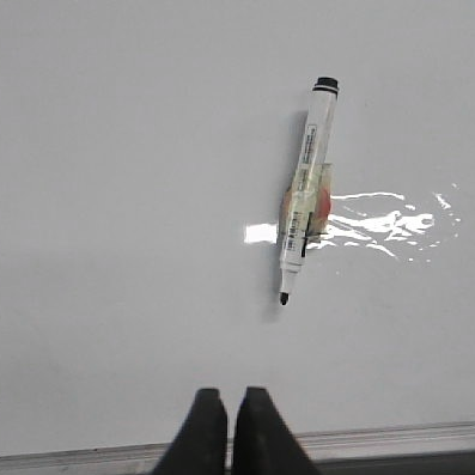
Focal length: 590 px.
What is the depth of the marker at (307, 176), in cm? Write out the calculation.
Actual size ≈ 13.1 cm
Edge pixels: (280, 295), (331, 78)
Apparent size = √((331 − 280)² + (295 − 78)²) = 223 px
Depth = focal length × actual size ÷ apparent size = 590 × 13.1 ÷ 223 = 34.7 cm
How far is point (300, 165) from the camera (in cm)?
35.6
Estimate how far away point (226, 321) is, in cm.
37.2
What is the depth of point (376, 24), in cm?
37.6
